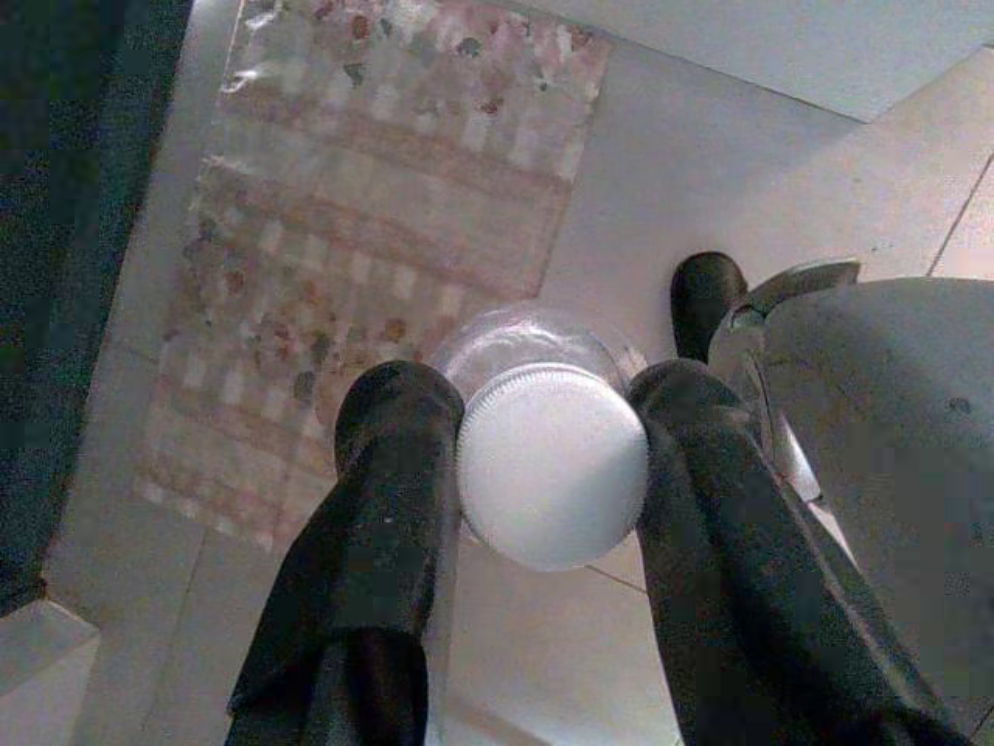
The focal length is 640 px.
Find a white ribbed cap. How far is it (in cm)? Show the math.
Position in the image: (553, 449)
Edge pixels: (552, 364), (552, 569)
Size in pixels = 569 - 364 = 205 px
Real size ~ 3.0 cm
Depth = focal length * real size / size in pixels = 640 * 3.0 / 205 = 9.4 cm
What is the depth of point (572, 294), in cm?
63.5
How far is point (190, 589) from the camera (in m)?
0.777
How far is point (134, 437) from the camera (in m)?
0.755
